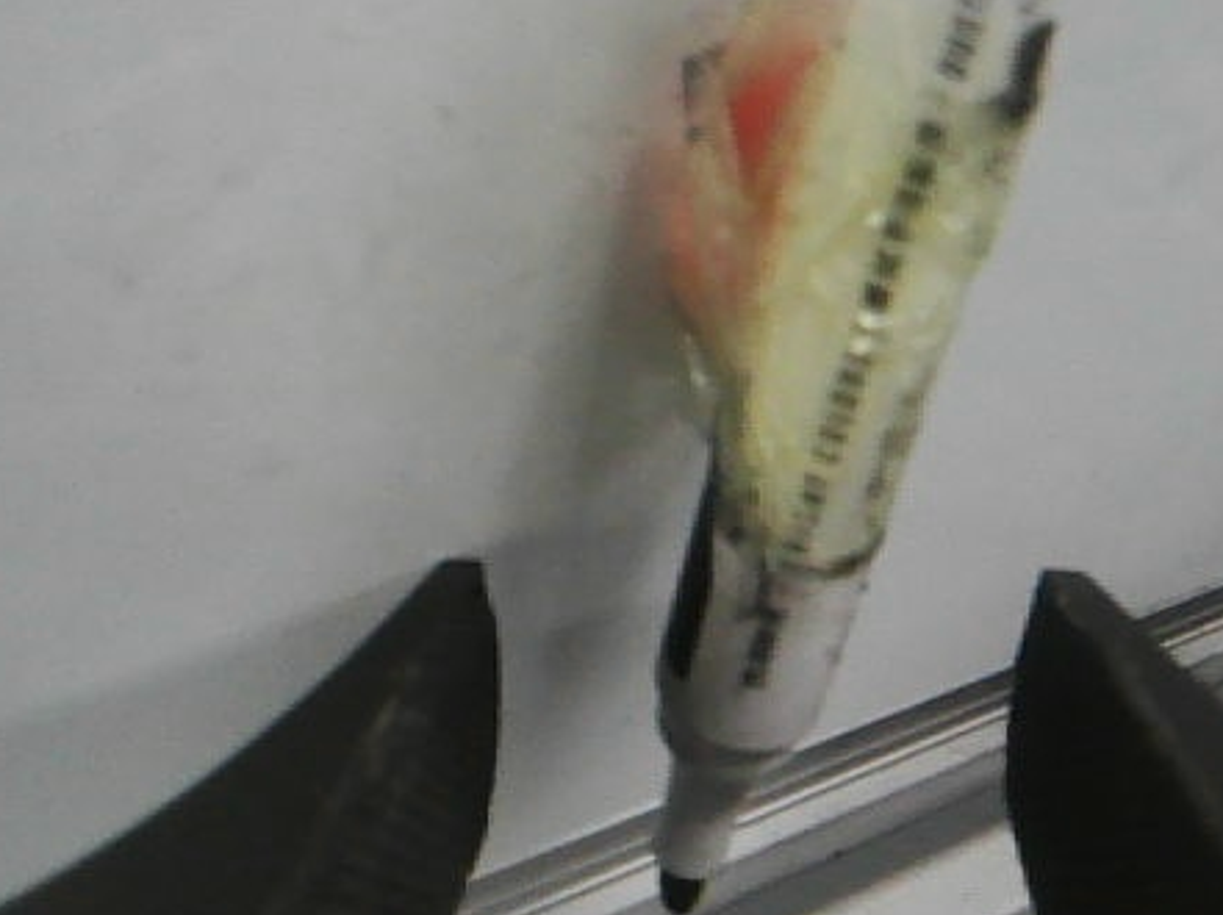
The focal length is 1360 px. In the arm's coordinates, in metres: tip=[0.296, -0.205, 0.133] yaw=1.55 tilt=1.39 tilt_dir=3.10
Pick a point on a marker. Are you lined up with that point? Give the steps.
Marker: at (844, 356)
Where the gripper would land if lowered vertically: (757, 660)
Error right in the picture ~ 0.001 m
Error up in the picture ~ -0.001 m
Picture right, in the arm's axes = (cos(yaw), sin(yaw)) = (cos(1.55), sin(1.55)) = (0.021, 1.000)
Picture up, in the arm's axes = (-sin(yaw), cos(yaw)) = (-1.000, 0.021)
Move = error right * picture right + error up * picture up = 0.001 * (0.021, 1.000) + (-0.001) * (-1.000, 0.021) = (0.001, 0.001) m
New position = tip + move = (0.296, -0.205) + (0.001, 0.001) = (0.297, -0.204) m
Length of the move = sqrt(0.001**2 + 0.001**2) = 0.001 m
Lined up (within 0.02 m)? 0.001 < 0.02, so yes
